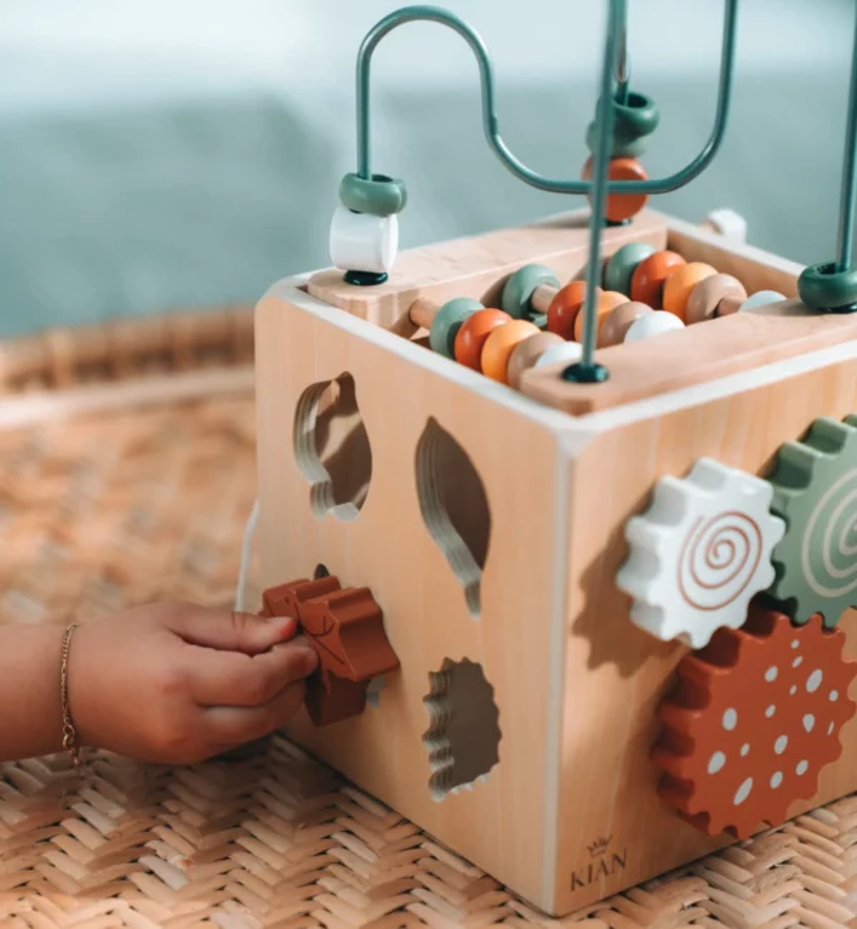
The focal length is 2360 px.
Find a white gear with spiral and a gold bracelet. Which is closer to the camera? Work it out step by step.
White gear with spiral: at (700, 552), depth ≈ 74.0 cm
Gold bracelet: at (64, 697), depth ≈ 82.5 cm
Depths: 74.0 < 82.5
Answer: white gear with spiral
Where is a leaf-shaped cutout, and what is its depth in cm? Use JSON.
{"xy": [454, 508], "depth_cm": 84.2}
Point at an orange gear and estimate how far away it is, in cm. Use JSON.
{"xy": [753, 721], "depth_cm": 77.7}
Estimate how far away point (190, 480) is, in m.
1.066
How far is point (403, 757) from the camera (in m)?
0.825
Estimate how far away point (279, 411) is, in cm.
84.3
